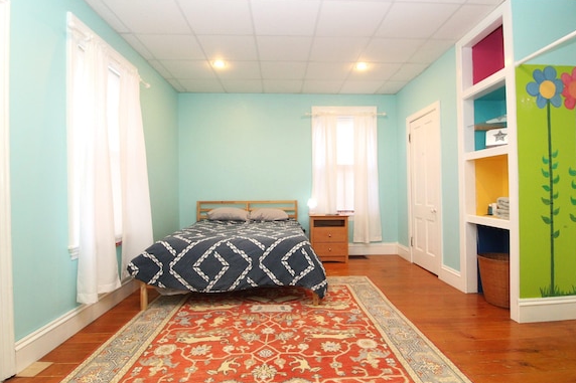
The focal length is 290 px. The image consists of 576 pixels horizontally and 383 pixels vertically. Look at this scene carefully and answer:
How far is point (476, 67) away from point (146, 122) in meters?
3.67

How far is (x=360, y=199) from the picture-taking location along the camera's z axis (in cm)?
453

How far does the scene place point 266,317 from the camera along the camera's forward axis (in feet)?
7.85

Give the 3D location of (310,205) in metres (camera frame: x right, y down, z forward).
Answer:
(0.36, 0.22, 4.47)

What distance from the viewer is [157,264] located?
8.34ft

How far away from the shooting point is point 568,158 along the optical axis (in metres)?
2.28

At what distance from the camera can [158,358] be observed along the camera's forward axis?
5.95 feet

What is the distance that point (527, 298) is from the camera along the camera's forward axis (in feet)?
7.39

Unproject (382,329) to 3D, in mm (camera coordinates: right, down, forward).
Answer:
(709, 1037, 2142)

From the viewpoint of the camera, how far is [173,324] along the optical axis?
2298 millimetres

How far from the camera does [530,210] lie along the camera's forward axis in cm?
225

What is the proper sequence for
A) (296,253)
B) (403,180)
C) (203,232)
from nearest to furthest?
(296,253), (203,232), (403,180)

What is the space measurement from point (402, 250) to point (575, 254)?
2.29m

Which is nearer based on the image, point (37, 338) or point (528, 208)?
point (37, 338)

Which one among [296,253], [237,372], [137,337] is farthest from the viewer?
[296,253]

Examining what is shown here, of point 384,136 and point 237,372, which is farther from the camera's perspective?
point 384,136

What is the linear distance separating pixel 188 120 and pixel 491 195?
4.17 metres

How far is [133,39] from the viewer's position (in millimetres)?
2977

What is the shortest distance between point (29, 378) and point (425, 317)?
2699mm

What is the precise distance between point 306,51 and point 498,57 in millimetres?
1880

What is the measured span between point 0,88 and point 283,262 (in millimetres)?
2177

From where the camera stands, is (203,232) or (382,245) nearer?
(203,232)

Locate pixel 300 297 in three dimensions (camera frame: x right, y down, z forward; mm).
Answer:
(128, 1054, 2858)
